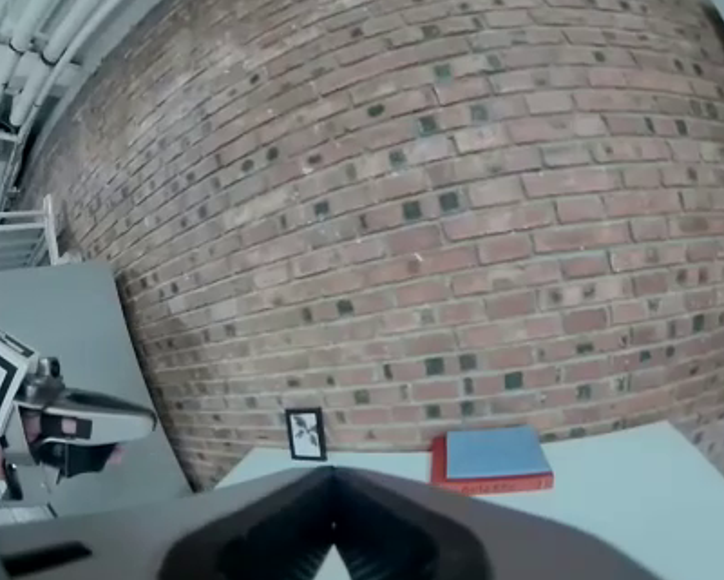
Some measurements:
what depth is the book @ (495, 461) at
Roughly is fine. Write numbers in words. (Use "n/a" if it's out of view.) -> forty-seven centimetres
